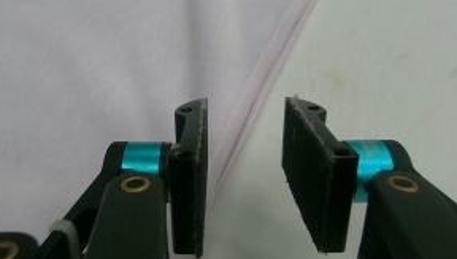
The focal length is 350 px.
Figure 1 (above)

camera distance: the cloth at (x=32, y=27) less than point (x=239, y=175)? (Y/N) N.
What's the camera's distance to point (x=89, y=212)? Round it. 7 cm.
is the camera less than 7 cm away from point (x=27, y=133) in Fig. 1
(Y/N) N.
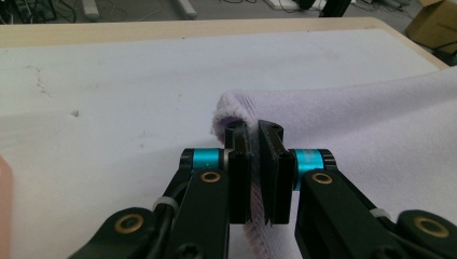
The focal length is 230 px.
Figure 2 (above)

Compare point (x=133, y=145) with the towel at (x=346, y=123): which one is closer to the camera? Point (x=133, y=145).
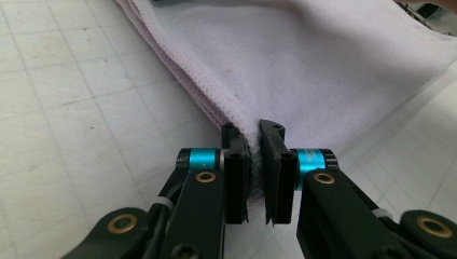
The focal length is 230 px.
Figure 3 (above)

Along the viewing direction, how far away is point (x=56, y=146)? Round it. 9 cm.
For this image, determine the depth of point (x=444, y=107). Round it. 24 cm.
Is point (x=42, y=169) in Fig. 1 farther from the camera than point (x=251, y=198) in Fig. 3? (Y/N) Y.
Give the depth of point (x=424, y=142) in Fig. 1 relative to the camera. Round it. 14 cm.
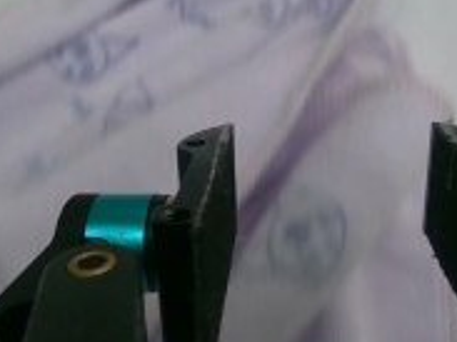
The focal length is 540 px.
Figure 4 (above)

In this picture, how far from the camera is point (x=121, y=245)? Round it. 8 cm.
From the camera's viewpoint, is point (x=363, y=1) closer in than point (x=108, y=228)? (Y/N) N.
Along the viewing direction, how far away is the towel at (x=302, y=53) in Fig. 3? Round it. 18 cm.
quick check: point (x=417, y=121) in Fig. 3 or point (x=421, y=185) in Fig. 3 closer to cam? Point (x=421, y=185) in Fig. 3.
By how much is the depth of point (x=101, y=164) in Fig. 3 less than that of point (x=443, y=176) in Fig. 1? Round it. 4 cm.
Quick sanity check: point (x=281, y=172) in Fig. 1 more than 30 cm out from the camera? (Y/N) N.
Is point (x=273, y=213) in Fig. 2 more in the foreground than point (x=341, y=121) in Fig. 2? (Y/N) Y.
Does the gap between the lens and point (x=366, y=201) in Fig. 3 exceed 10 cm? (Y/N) N.
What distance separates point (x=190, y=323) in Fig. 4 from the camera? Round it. 7 cm.
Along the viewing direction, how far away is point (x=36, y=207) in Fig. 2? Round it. 13 cm.
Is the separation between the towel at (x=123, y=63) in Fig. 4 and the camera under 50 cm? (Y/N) Y.
